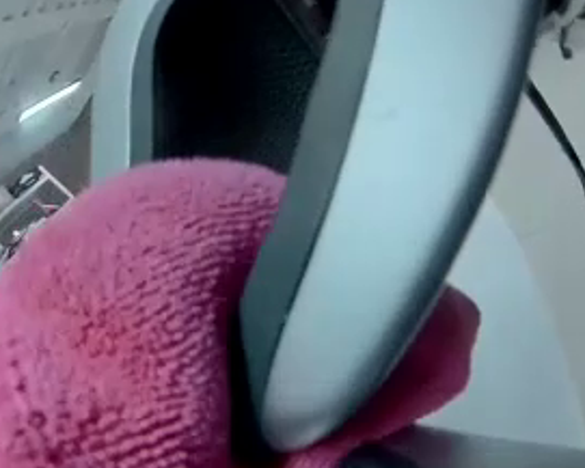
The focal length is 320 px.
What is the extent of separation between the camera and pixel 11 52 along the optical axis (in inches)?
83.58

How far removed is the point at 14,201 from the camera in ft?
7.978

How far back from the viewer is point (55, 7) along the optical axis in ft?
7.336

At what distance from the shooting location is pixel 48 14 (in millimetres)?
2196
